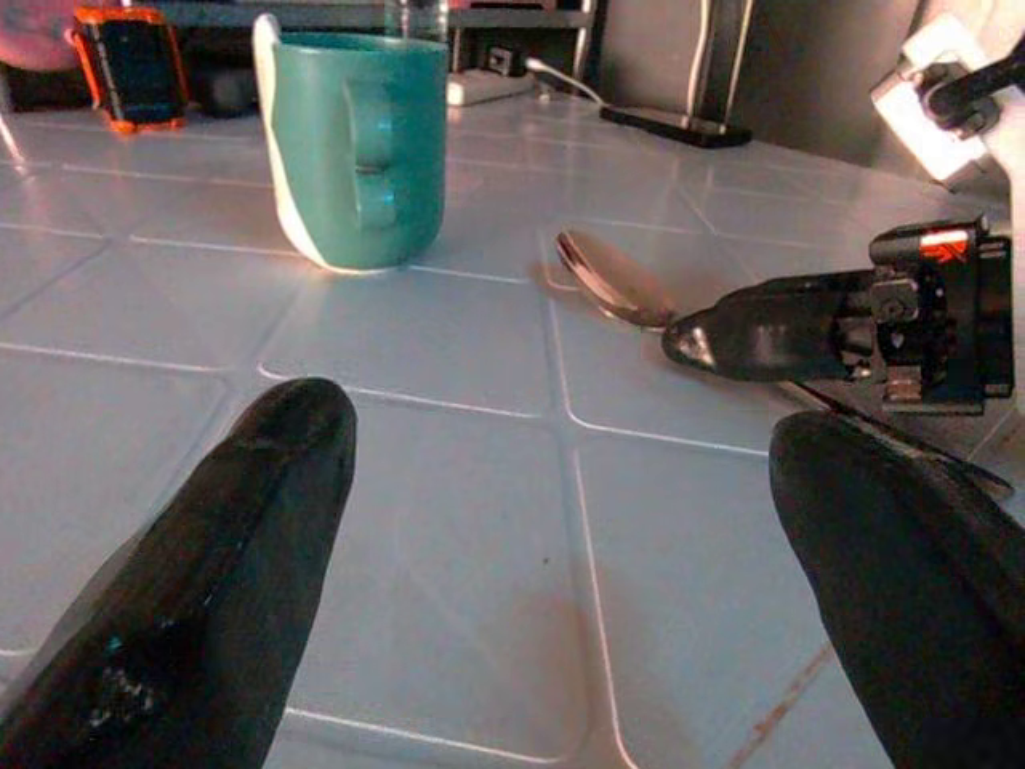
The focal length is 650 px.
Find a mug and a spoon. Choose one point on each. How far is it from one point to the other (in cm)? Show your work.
Mug: at (351, 152), depth ≈ 25.4 cm
Spoon: at (609, 281), depth ≈ 27.1 cm
Gap in the image plane ≈ 11.4 cm
Depth gap = 27.1 − 25.4 = 1.7 cm
Total distance = √(gap in the image plane² + depth gap²) = √(11.4² + 1.7²) = 11.5 cm
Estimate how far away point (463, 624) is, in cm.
14.3
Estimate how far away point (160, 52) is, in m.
0.497
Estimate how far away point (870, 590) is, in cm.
7.6
